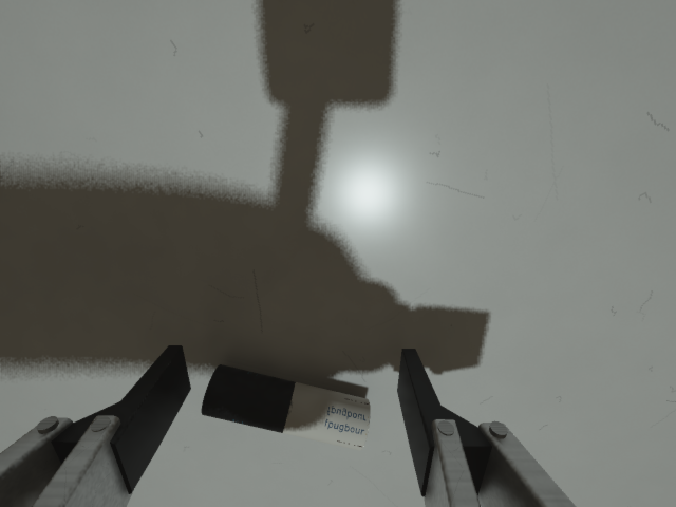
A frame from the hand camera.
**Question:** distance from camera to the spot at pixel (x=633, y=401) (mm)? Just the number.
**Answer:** 146

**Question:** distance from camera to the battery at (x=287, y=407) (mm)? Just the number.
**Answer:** 132

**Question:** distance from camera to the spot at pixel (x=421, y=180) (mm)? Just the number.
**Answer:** 116

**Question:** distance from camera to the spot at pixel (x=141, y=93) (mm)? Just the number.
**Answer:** 109

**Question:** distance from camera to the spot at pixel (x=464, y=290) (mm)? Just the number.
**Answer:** 130

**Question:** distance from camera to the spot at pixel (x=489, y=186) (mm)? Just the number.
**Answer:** 116

